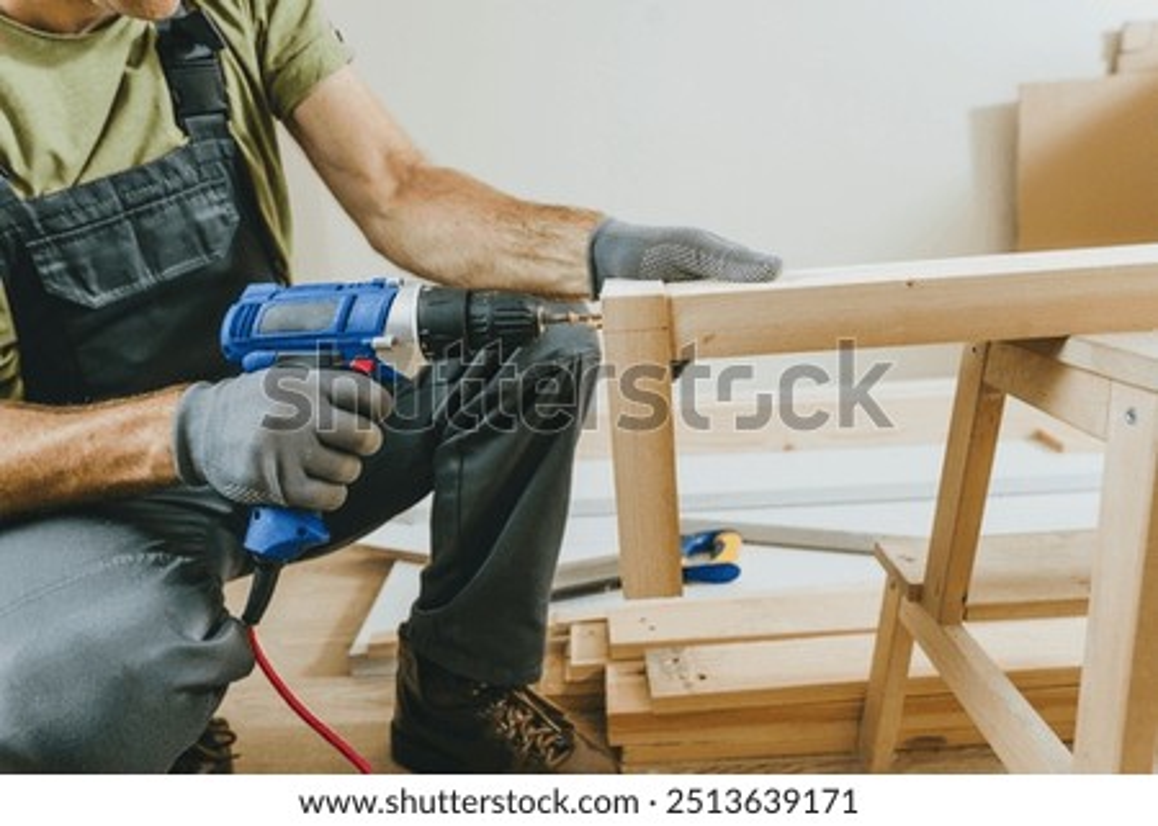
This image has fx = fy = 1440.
Work out how far the red power cable at <304, 708> is from the camera's viewpoint. I need it in meters. -> 1.53 m.
Say the depth of the blue cordless drill at <371, 351>. I need it in meters. -> 1.22 m.
Let me know the depth of the gray knit work glove at <279, 436>. I need it in meters. -> 1.20 m.
Need the blue cordless drill at <371, 351>'s length. I need it in meters. -> 0.30 m.
Tell me how wide the gray knit work glove at <279, 436> is. I need it in meters. -> 0.12 m.
Can you measure the red power cable at <304, 708> to the blue cordless drill at <371, 351>? I need it in meters. -> 0.49 m.
